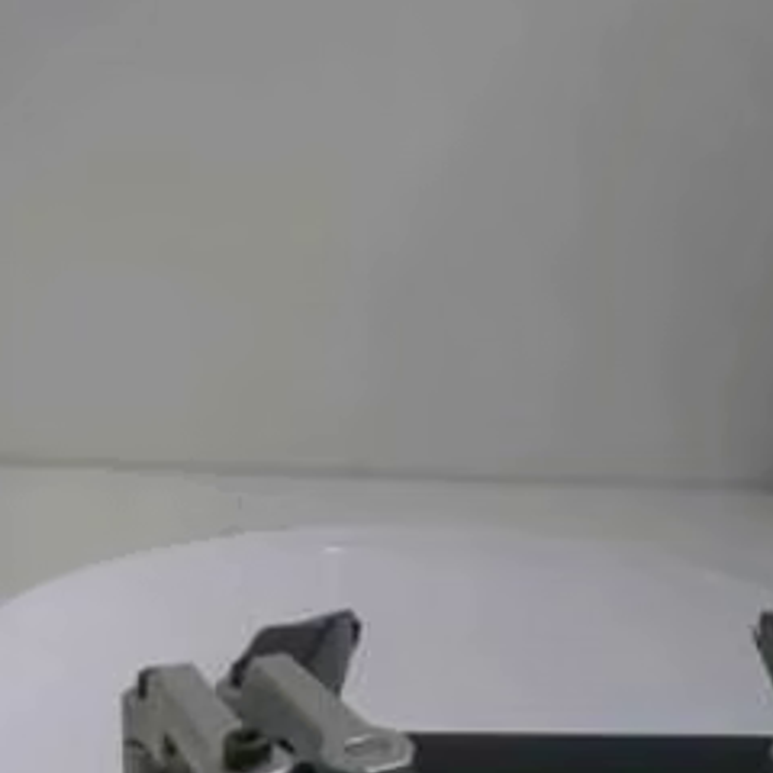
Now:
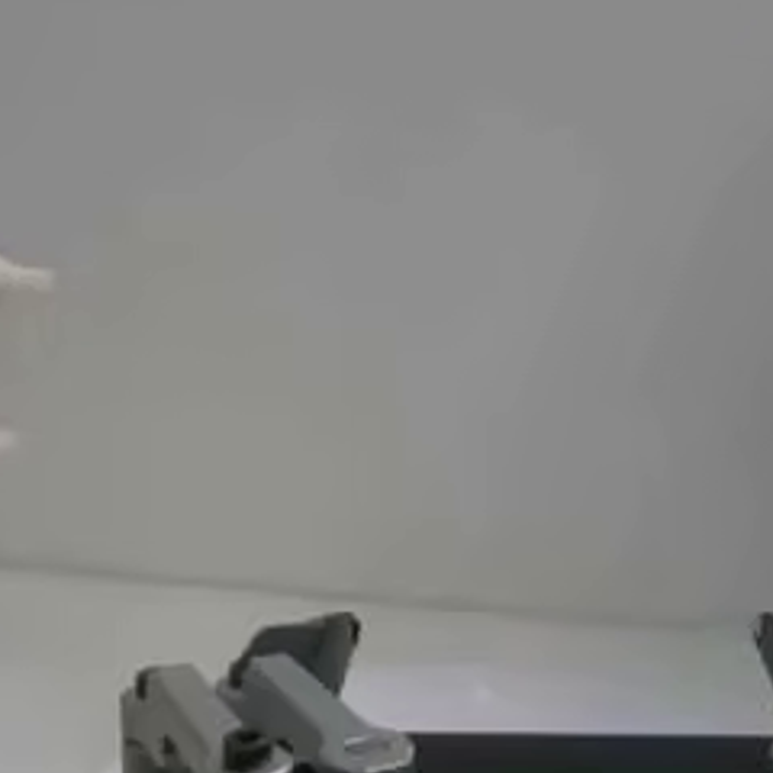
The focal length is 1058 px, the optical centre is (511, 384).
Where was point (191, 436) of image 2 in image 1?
[48, 306]
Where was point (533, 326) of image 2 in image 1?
[409, 176]
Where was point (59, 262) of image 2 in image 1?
out of view
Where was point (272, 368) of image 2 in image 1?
[130, 229]
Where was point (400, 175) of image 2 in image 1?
[257, 14]
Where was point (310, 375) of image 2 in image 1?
[173, 235]
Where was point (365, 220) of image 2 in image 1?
[221, 65]
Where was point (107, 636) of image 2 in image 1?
out of view
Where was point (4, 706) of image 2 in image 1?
out of view
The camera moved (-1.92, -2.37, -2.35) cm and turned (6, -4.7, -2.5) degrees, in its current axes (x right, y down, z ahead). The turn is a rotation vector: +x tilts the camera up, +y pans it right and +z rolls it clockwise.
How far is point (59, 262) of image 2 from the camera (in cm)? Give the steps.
Match in image 1: out of view, so can't triangulate
Depth by eye: about 66.7 cm
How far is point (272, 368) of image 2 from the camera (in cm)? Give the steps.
Match in image 1: (130, 229)
Lens distortion: small
Corrected for the turn = (130, 229) rotated by (-6, 4.7, 2.5) degrees = (233, 329)
Disparity in x = 233 - 272 = -39 px
Pixels from centre = 233 - 511 = -278 px
Depth = (focal length * move right - pixels from centre * move ahead) / disparity = (1058 * (-1.92) - (-278) * (-2.35)) / (-39) = (-2031.36 - 653.3) / (-39) = -2684.66 / (-39) = 68.8 cm
